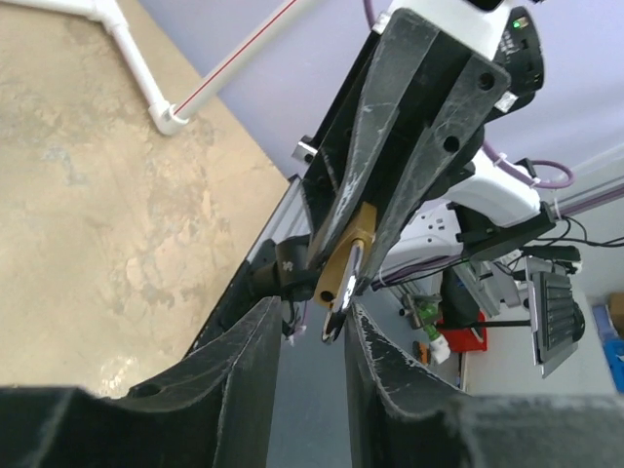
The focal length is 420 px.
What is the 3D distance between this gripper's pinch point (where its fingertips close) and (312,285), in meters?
0.45

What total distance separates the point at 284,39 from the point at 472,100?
61.8 cm

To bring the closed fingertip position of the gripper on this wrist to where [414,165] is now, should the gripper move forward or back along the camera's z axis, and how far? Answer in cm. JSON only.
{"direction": "forward", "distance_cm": 3.4}

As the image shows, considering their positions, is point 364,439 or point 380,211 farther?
point 380,211

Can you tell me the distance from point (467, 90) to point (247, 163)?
645 mm

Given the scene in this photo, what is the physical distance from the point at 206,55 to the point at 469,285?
3.598ft

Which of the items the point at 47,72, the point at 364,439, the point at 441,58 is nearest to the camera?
the point at 364,439

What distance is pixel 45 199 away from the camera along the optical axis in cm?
49.5

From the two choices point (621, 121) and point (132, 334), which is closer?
point (132, 334)

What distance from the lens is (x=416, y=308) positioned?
104.2cm

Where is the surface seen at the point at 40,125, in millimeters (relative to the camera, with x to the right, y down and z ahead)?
(-329, -132, 524)

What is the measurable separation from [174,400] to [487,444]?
5.0cm

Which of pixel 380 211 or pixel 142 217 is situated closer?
pixel 380 211

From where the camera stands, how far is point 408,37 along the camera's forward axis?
0.606ft

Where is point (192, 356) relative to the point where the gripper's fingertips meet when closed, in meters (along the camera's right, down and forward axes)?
(-0.026, 0.001, -0.056)

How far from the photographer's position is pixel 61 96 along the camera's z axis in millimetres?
561

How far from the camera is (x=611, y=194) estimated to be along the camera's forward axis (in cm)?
67.9

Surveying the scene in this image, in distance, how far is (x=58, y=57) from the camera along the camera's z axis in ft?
1.90

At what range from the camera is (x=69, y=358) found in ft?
1.48

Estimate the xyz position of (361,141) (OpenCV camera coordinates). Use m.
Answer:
(0.022, -0.040, 0.181)

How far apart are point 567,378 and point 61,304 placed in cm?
292.4

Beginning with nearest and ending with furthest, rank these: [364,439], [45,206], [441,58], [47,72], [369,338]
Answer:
[364,439], [369,338], [441,58], [45,206], [47,72]

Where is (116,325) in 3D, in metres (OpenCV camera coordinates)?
(-0.229, 0.107, 0.502)

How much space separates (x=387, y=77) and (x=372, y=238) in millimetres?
80

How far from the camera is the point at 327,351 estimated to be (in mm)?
759

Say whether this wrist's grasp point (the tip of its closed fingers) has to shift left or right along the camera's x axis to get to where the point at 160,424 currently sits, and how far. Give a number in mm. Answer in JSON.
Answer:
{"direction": "left", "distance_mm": 17}

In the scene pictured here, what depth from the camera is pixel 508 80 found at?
185 millimetres
